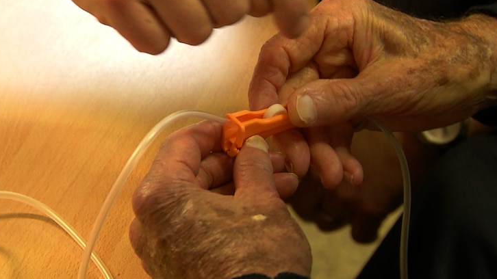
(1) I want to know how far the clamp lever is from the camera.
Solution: 35.5 centimeters
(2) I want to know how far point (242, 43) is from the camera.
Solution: 44.9 centimeters
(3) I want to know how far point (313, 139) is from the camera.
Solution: 40.6 centimeters
